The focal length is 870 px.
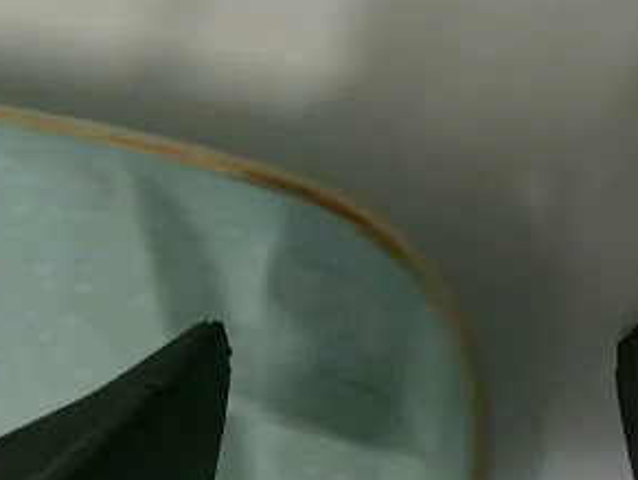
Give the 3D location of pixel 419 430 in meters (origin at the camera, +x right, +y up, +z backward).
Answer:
(0.020, -0.037, -0.166)

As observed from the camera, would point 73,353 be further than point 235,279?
Yes

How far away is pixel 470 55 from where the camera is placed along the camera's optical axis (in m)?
0.13

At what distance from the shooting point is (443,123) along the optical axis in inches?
5.39

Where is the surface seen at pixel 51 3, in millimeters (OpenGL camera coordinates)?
(-48, 43, -164)

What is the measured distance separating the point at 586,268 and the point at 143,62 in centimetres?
8.7

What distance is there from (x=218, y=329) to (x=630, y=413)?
69 mm

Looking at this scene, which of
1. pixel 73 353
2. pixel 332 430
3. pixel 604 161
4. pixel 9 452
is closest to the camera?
pixel 9 452

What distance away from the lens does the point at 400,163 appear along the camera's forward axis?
14.5cm

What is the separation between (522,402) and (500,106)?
0.194 feet

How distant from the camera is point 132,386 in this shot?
4.59 inches

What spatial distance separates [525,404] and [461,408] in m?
0.01

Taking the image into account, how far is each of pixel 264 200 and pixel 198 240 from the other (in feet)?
0.06

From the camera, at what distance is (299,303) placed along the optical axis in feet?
0.54

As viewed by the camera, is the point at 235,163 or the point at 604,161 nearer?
the point at 604,161

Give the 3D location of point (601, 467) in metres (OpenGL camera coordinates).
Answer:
(0.053, -0.043, -0.158)

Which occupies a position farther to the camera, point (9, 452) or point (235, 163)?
point (235, 163)

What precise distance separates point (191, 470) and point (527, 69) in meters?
0.08

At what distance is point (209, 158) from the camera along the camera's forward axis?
0.509 ft

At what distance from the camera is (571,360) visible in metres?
0.15

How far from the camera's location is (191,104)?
160mm

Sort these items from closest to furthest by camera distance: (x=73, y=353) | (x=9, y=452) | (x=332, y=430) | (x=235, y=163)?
1. (x=9, y=452)
2. (x=235, y=163)
3. (x=332, y=430)
4. (x=73, y=353)

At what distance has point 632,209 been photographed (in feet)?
0.42
